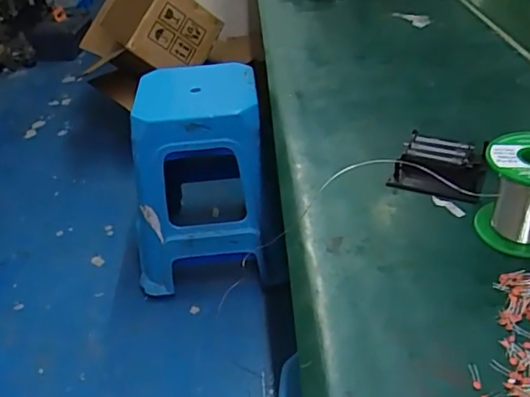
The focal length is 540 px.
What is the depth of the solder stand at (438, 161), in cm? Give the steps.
Endpoints: (398, 159), (483, 179)
Physical size: about 8.2 cm
Size in pixels = sqrt((483 - 398)^2 + (179 - 159)^2) = 87 px
Depth = focal length * physical size / size in pixels = 540 * 8.2 / 87 = 50.9 cm
